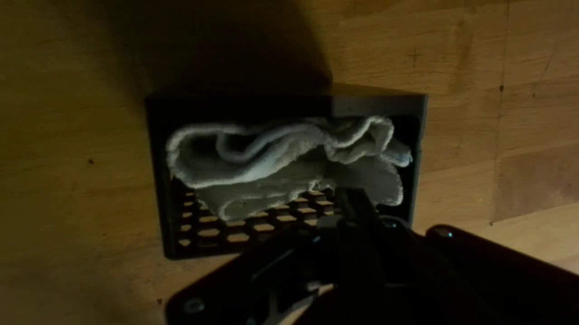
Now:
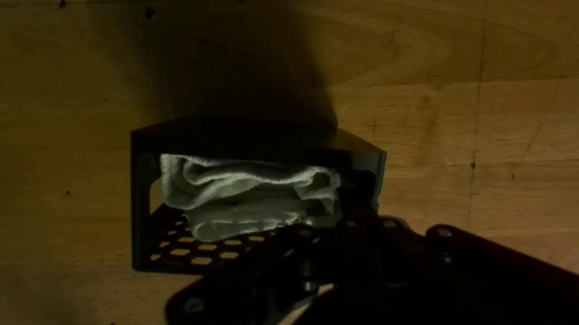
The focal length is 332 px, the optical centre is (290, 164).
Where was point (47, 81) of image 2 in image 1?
[53, 27]
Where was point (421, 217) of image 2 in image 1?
[457, 144]
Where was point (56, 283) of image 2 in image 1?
[89, 267]
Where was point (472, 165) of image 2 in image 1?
[500, 88]
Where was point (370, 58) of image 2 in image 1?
out of view
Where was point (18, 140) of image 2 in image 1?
[23, 104]
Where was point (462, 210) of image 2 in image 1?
[491, 133]
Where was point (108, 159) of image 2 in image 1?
[138, 116]
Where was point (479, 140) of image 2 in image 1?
[506, 62]
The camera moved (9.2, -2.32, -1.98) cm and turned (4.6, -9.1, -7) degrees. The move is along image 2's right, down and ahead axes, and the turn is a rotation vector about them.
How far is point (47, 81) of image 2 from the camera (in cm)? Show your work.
Same point in image 1: (53, 27)
Lens distortion: small
With the camera's turn undone = (53, 27) rotated by (-4.6, 9.1, 7) degrees = (145, 46)
Disparity in x = 145 − 47 = 98 px
Pixels from centre = 145 − 290 = -145 px
Depth = (focal length × move right − pixels from centre × move ahead) ÷ disparity = (332 × 9.2 − (-145) × (-1.98)) ÷ 98 = (3054.4 − 287.1) ÷ 98 = 2767.3 ÷ 98 = 28.2 cm
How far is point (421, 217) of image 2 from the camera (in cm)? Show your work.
Same point in image 1: (457, 144)
Lens distortion: small
With the camera's turn undone = (457, 144) rotated by (-4.6, 9.1, 7) degrees = (529, 196)
Disparity in x = 529 − 421 = 108 px
Pixels from centre = 529 − 290 = 239 px
Depth = (focal length × move right − pixels from centre × move ahead) ÷ disparity = (332 × 9.2 − 239 × (-1.98)) ÷ 108 = (3054.4 − (-473.22)) ÷ 108 = 3527.62 ÷ 108 = 32.7 cm
